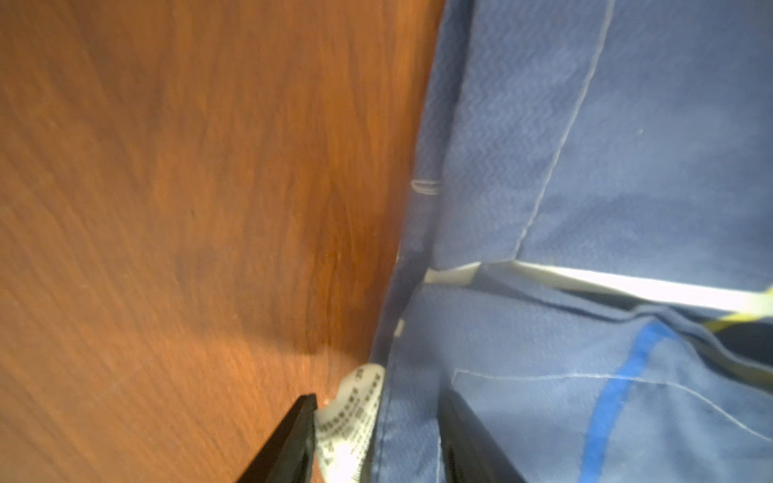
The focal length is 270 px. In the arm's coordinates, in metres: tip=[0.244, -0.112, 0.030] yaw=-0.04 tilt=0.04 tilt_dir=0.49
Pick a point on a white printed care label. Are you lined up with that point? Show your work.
White printed care label: pixel (344, 421)
Spot straight below the gripper: (383, 395)
Error right in the picture ≈ -0.012 m
Error up in the picture ≈ 0.004 m
Picture right, in the arm's axes = (cos(yaw), sin(yaw)) = (cos(-0.04), sin(-0.04)) = (0.999, -0.040)
Picture up, in the arm's axes = (-sin(yaw), cos(yaw)) = (0.040, 0.999)
Move = error right · picture right + error up · picture up = -0.012 · (0.999, -0.040) + 0.004 · (0.040, 0.999) = (-0.012, 0.004) m
Target = tip + move = (0.244, -0.112) + (-0.012, 0.004) = (0.232, -0.108) m
Length of the move = √((-0.012)² + 0.004²) = 0.013 m
Lined up (within 0.02 m)? 0.013 < 0.02, so yes
